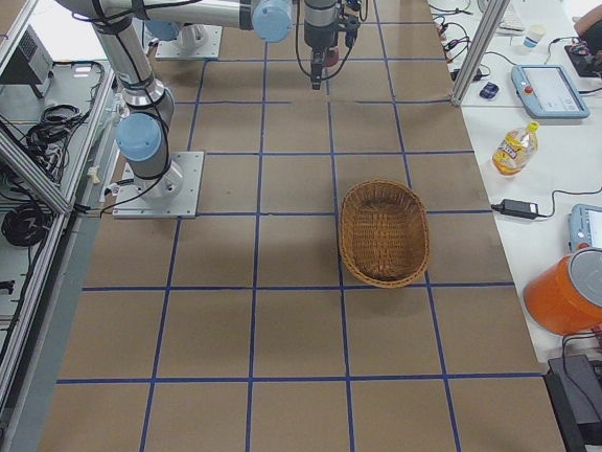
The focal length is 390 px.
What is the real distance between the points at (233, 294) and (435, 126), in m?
0.906
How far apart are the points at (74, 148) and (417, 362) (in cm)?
212.4
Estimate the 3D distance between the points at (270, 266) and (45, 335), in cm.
137.1
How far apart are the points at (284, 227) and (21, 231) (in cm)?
153.8
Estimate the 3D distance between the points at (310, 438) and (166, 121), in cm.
91.8
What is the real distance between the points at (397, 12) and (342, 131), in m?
0.764
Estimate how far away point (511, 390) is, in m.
0.928
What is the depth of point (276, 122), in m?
1.373
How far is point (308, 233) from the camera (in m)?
1.148
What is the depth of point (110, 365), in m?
0.963
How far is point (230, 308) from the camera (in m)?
1.035
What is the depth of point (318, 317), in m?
1.023
